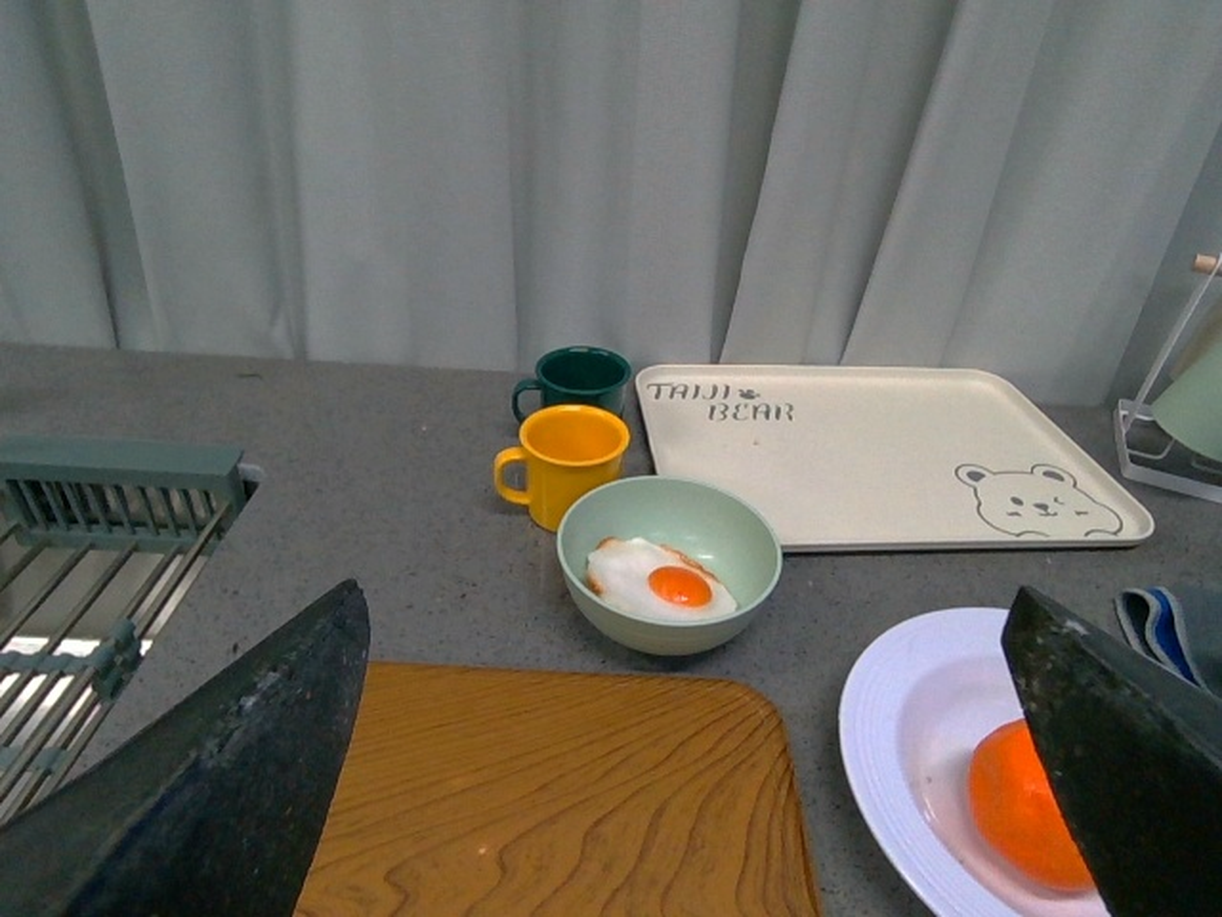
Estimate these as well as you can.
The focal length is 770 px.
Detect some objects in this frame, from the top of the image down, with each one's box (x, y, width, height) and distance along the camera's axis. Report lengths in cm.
- gray curtain: [0, 0, 1222, 403], 65.7 cm
- dark green mug: [512, 346, 120, 76], 62.8 cm
- cream bear tray: [636, 365, 517, 187], 64.1 cm
- yellow mug: [493, 405, 137, 126], 55.3 cm
- gray dish rack: [0, 437, 258, 386], 59.9 cm
- light green bowl: [558, 476, 225, 179], 50.2 cm
- fried egg: [586, 537, 151, 84], 46.9 cm
- dark blue cloth: [1115, 585, 107, 110], 47.3 cm
- white plate: [840, 608, 267, 309], 40.7 cm
- brown wooden board: [296, 663, 523, 254], 36.1 cm

